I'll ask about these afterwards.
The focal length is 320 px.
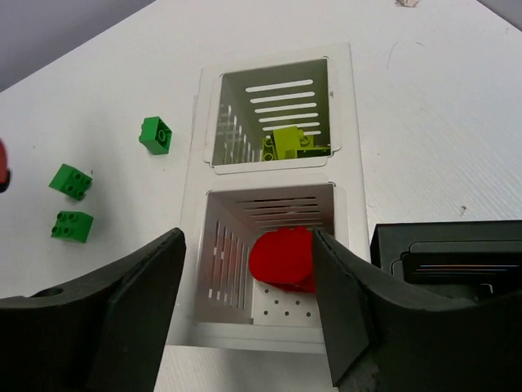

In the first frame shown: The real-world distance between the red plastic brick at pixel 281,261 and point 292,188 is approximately 68 mm.
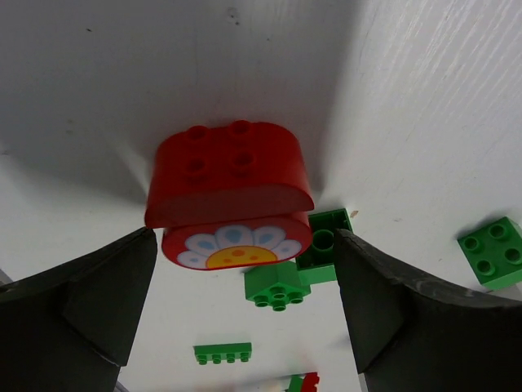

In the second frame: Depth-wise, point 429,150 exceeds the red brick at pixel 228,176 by 36 mm.
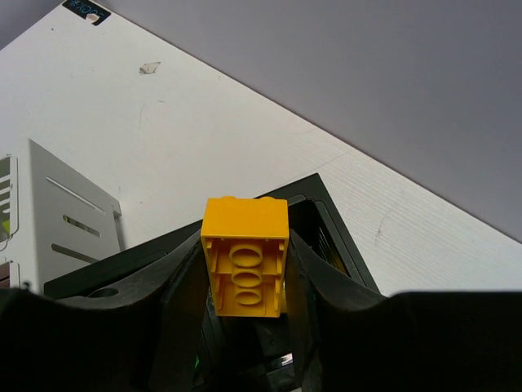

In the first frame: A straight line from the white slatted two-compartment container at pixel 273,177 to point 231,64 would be 100 mm long.
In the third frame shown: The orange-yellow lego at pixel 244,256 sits 128 mm from the camera.
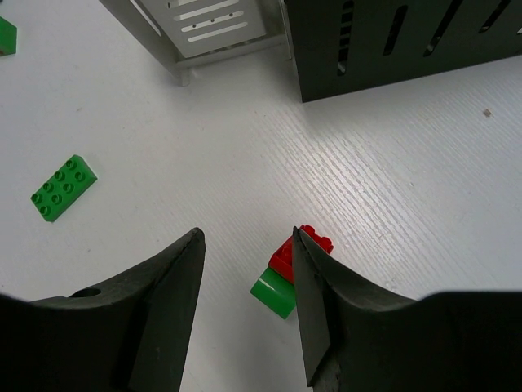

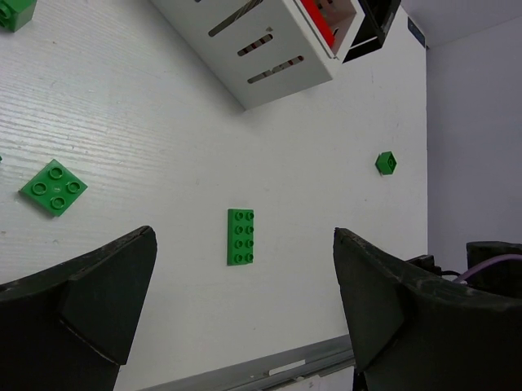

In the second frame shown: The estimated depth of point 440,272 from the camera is 251 mm.
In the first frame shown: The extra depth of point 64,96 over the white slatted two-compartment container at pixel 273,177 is 288 mm.
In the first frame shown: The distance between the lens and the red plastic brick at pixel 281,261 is 229 mm.
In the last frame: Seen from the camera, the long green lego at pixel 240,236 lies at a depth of 370 mm.
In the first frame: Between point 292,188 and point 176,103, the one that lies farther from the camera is point 176,103.
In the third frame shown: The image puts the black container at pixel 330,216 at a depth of 190 mm.
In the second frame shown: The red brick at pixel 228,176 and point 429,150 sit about 96 mm from each other.
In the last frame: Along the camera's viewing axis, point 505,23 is 757 mm out.
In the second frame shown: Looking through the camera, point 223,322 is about 301 mm away.
